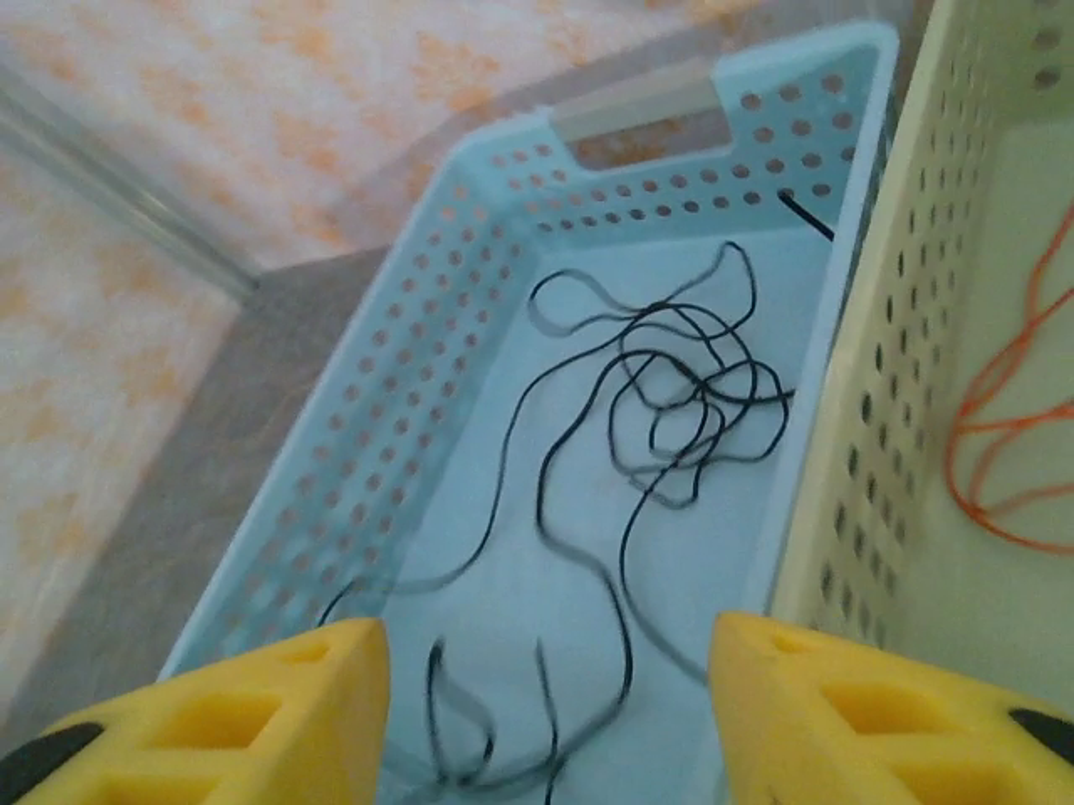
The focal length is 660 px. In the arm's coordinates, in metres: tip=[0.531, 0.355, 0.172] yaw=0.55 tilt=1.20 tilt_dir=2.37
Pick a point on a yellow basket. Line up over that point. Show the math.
Yellow basket: pixel (875, 336)
Going straight down, the gripper lands at: (811, 779)
Offset right in the picture: about 0.058 m
Offset up in the picture: about 0.084 m
Picture right, in the arm's axes = (cos(yaw), sin(yaw)) = (cos(0.55), sin(0.55)) = (0.853, 0.523)
Picture up, in the arm's axes = (-sin(yaw), cos(yaw)) = (-0.523, 0.853)
Move = offset right * picture right + offset up * picture up = 0.058 * (0.853, 0.523) + 0.084 * (-0.523, 0.853) = (0.006, 0.102) m
Goal = tip + move = (0.531, 0.355) + (0.006, 0.102) = (0.537, 0.457) m
Distance to move = sqrt(0.006^2 + 0.102^2) = 0.102 m
Already lined up (within 0.02 m)? 0.102 >= 0.02, so no
